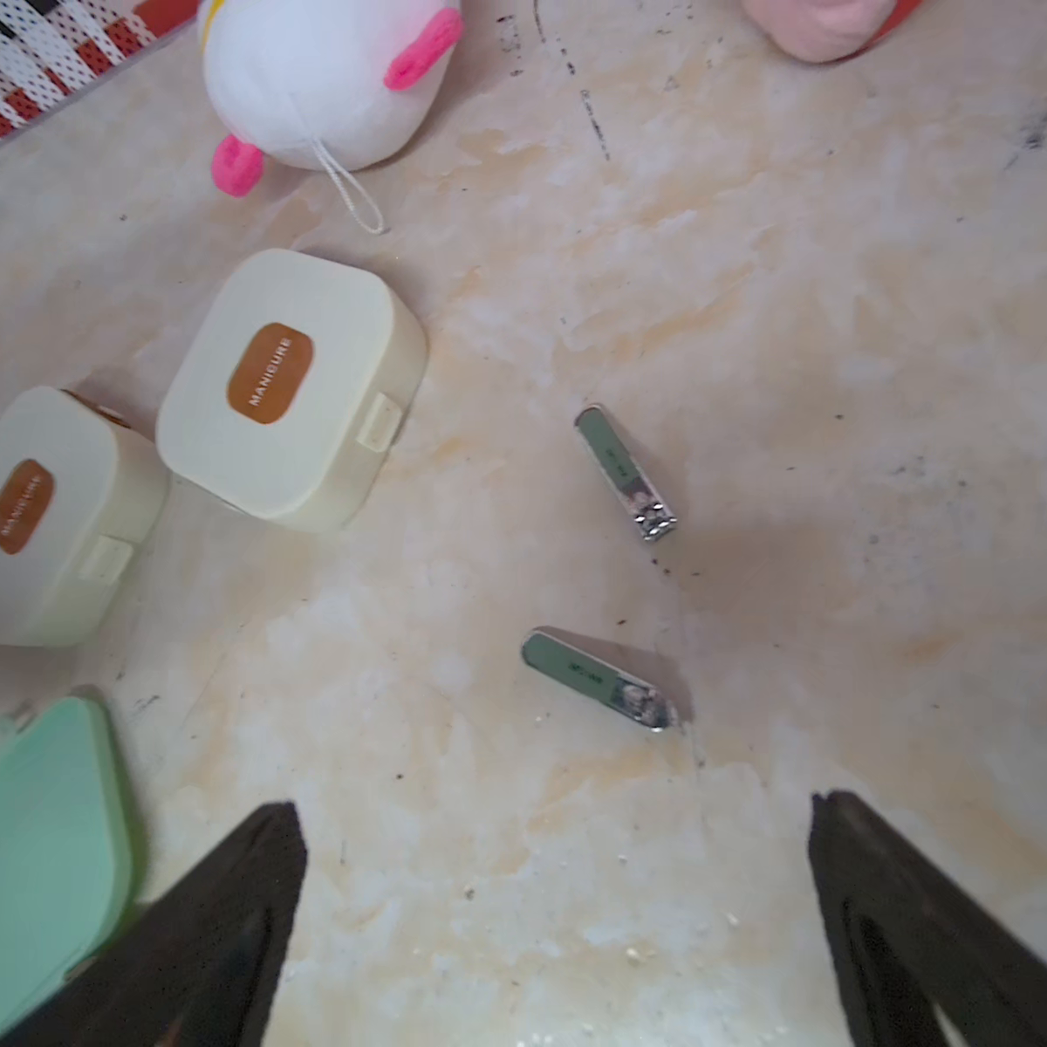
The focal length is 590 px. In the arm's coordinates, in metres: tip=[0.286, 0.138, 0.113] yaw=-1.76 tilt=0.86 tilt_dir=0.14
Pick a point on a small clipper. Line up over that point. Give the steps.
Small clipper: pixel (635, 492)
Spot straight below the gripper: (665, 796)
Gap right in the image ≈ -0.004 m
Gap up in the image ≈ 0.096 m
Image right, in the arm's axes = (cos(yaw), sin(yaw)) = (cos(-1.76), sin(-1.76)) = (-0.188, -0.982)
Image up, in the arm's axes = (-sin(yaw), cos(yaw)) = (0.982, -0.188)
Move = gap right × image right + gap up × image up = -0.004 × (-0.188, -0.982) + 0.096 × (0.982, -0.188) = (0.095, -0.014) m
Target = tip + move = (0.286, 0.138) + (0.095, -0.014) = (0.381, 0.124) m
Distance to move = √(0.095² + (-0.014)²) = 0.096 m
Lined up already (within 0.02 m)? 0.096 ≥ 0.02, so no
